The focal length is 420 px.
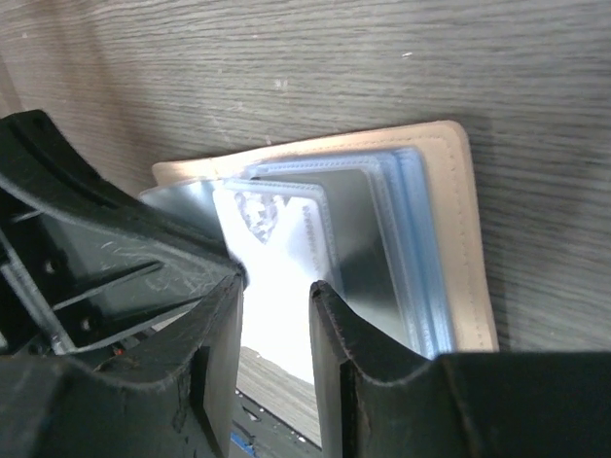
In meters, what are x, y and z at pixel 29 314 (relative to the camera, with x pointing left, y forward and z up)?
(0.116, 0.169, -0.036)

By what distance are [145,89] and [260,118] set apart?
0.239 ft

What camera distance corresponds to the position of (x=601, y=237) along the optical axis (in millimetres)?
98

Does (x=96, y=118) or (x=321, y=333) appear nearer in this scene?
(x=321, y=333)

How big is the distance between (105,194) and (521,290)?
0.160 metres

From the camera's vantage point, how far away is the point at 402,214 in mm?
116

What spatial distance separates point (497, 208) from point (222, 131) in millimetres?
106

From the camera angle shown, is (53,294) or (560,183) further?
(53,294)

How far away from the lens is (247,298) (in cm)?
18.2

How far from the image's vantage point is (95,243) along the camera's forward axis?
16.9cm

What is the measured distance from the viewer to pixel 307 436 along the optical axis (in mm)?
237

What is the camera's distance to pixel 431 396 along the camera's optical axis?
1.48 inches

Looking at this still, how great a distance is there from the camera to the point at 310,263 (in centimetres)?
14.8

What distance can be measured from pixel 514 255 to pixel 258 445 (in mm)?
246

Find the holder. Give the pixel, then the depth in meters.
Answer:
[459,240], 0.114 meters

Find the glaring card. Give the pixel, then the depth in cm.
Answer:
(274, 240), 15.4 cm

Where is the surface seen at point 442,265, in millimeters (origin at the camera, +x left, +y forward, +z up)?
(-38, 120, -10)

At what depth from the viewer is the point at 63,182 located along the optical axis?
0.173 meters
